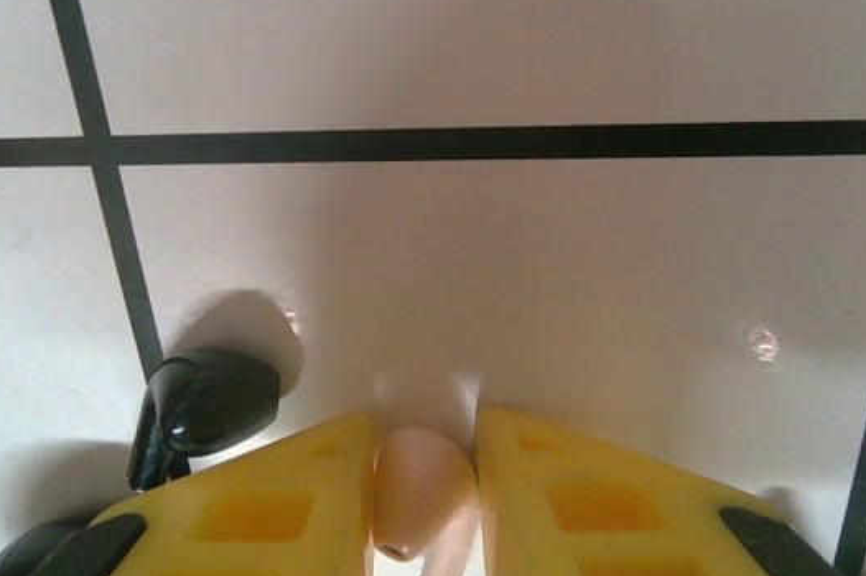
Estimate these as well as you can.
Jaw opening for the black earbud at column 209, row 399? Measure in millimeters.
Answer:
Close to 14 millimeters.
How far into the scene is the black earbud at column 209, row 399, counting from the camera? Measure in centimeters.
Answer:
That's 9 centimeters.
